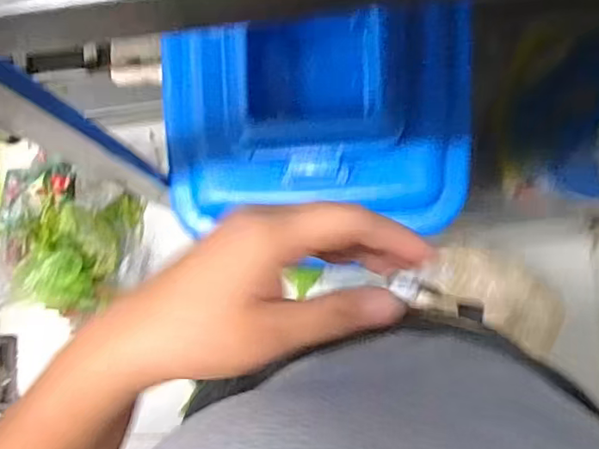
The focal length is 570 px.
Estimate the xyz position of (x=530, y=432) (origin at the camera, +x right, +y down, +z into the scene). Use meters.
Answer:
(0.091, 0.083, 0.230)

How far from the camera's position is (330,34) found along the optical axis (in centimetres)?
62.0

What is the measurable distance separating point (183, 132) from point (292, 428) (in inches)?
18.81

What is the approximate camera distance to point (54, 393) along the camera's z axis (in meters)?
0.255

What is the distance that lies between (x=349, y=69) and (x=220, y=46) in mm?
137

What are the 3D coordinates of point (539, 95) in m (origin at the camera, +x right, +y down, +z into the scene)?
(0.433, -0.231, 1.117)

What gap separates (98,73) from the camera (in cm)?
129.8

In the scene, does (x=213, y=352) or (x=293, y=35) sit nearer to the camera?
(x=213, y=352)

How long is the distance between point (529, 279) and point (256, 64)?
0.882 meters

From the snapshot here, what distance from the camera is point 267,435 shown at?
0.644ft

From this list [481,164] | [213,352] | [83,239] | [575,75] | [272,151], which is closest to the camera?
[213,352]

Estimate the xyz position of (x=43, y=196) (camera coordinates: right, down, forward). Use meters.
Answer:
(-0.657, -0.070, 1.418)

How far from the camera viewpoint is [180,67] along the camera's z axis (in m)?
0.630

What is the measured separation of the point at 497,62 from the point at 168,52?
0.731 meters

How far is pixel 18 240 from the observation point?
1401 mm

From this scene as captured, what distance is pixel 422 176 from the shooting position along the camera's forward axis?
607 mm

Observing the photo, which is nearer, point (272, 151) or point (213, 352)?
point (213, 352)

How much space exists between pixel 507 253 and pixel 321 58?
81.8cm

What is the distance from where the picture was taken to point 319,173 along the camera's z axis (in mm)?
587

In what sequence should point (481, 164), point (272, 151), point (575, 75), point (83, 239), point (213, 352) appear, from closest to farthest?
point (213, 352), point (272, 151), point (575, 75), point (481, 164), point (83, 239)

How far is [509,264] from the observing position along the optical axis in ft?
4.139

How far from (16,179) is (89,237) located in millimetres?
243

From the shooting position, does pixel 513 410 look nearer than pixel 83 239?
Yes
